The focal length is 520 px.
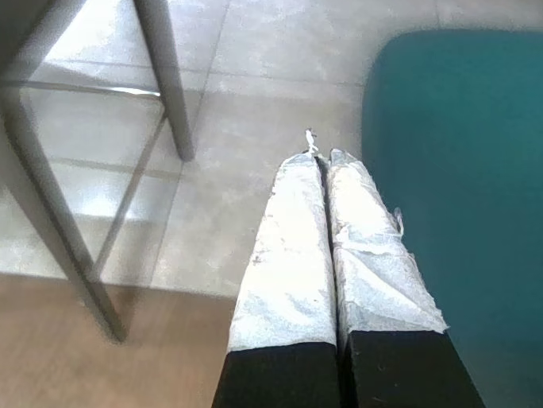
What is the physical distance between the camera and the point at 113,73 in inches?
51.97

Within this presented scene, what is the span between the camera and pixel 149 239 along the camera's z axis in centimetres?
103.3

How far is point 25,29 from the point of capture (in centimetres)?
48.3

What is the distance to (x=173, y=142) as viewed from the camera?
119.0 centimetres

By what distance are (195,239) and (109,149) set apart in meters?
0.318

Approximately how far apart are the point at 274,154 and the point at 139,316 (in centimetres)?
46.0

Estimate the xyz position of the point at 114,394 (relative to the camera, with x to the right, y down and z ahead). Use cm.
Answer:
(-26.0, 31.6, 86.0)

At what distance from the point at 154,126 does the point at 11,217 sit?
357 millimetres

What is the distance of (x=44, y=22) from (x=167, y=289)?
57.5 cm

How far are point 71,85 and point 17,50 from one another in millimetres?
834

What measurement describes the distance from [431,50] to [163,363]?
2.287ft

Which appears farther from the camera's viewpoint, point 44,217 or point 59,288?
point 59,288

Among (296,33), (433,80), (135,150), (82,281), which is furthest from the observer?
(296,33)

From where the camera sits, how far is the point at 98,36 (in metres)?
1.405

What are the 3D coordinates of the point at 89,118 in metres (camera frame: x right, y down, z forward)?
(-0.430, -0.200, 1.220)

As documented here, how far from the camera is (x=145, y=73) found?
1.322 m

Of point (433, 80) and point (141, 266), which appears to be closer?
point (433, 80)

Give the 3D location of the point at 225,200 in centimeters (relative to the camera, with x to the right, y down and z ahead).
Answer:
(-9.6, -0.6, 109.2)

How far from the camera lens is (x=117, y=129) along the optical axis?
1202 mm

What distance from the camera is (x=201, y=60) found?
4.444 feet

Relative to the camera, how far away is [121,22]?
144.1 cm

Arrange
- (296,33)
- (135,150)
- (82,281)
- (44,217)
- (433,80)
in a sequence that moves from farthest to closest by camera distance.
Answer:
(296,33) > (135,150) > (82,281) > (44,217) > (433,80)

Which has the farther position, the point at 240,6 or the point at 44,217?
the point at 240,6
